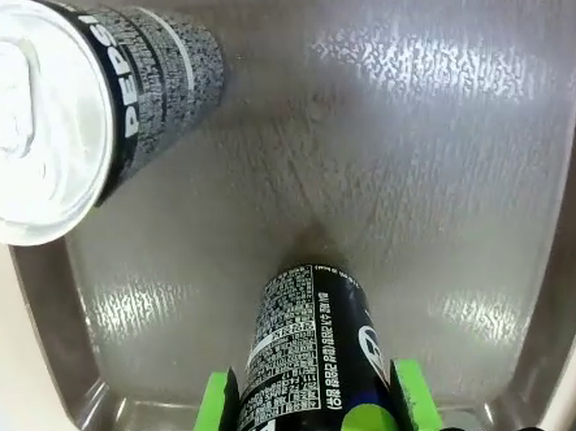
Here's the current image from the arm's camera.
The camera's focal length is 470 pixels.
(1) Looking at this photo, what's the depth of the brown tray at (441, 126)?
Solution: About 198 mm
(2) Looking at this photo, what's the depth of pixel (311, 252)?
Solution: About 224 mm
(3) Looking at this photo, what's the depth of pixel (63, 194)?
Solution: About 89 mm
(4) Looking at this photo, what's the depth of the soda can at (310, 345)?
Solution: About 139 mm
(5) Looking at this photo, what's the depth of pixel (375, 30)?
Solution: About 183 mm
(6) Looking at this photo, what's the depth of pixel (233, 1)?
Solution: About 180 mm
